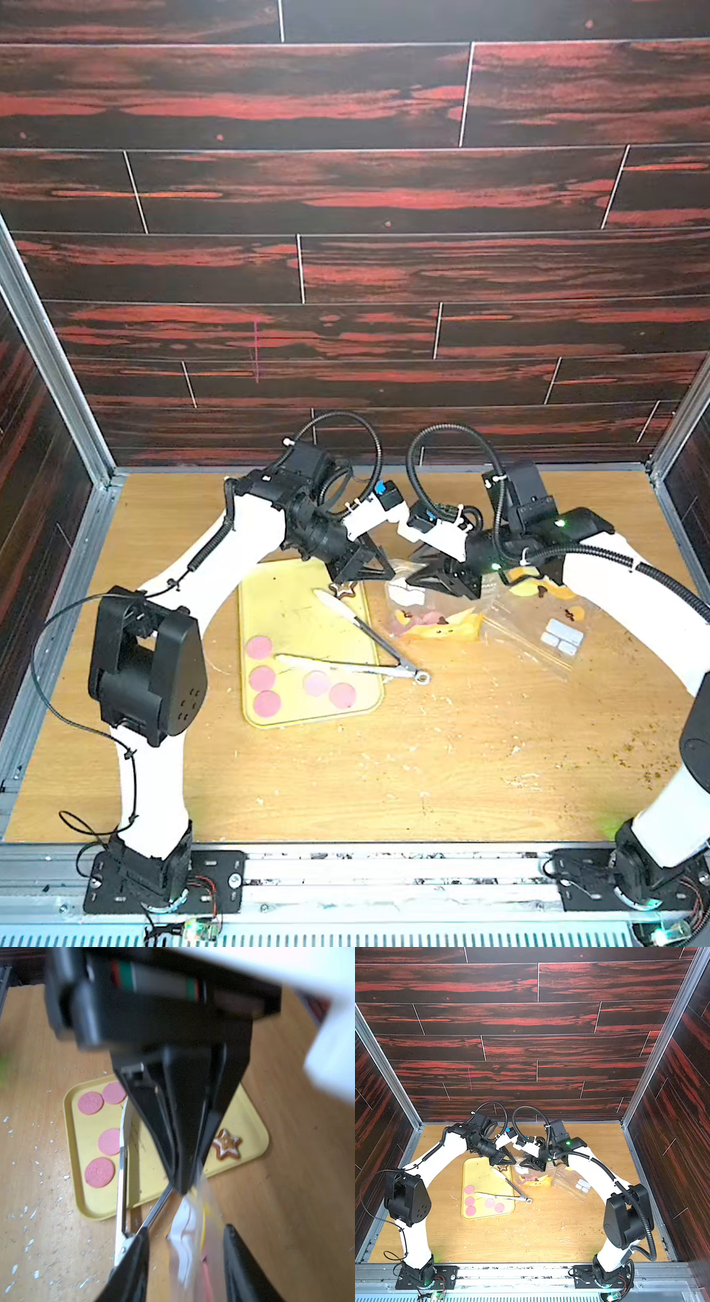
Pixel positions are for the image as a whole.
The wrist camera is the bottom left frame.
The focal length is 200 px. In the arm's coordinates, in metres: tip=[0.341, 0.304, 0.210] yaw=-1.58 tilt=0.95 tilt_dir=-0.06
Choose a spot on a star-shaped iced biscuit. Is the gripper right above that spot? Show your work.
Star-shaped iced biscuit: at (226, 1143)
Spot straight below the gripper: (172, 1235)
Offset right in the image ≈ 0.083 m
Offset up in the image ≈ 0.123 m
Image right, in the arm's axes = (cos(yaw), sin(yaw)) = (cos(-1.58), sin(-1.58)) = (-0.009, -1.000)
Image up, in the arm's axes = (-sin(yaw), cos(yaw)) = (1.000, -0.009)
Move = offset right * image right + offset up * image up = 0.083 * (-0.009, -1.000) + 0.123 * (1.000, -0.009) = (0.122, -0.084) m
Goal = tip + move = (0.341, 0.304) + (0.122, -0.084) = (0.463, 0.220) m
Distance to move = sqrt(0.122^2 + (-0.084)^2) = 0.148 m
Lined up (within 0.02 m)? 0.148 >= 0.02, so no
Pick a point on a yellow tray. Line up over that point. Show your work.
Yellow tray: at (248, 1118)
Spot straight below the gripper: (172, 1235)
Offset right in the image ≈ 0.127 m
Offset up in the image ≈ 0.170 m
Image right, in the arm's axes = (cos(yaw), sin(yaw)) = (cos(-1.58), sin(-1.58)) = (-0.009, -1.000)
Image up, in the arm's axes = (-sin(yaw), cos(yaw)) = (1.000, -0.009)
Move = offset right * image right + offset up * image up = 0.127 * (-0.009, -1.000) + 0.170 * (1.000, -0.009) = (0.169, -0.129) m
Goal = tip + move = (0.341, 0.304) + (0.169, -0.129) = (0.510, 0.175) m
Distance to move = sqrt(0.169^2 + (-0.129)^2) = 0.213 m
Lined up before the move (within 0.02 m)? 0.213 >= 0.02, so no
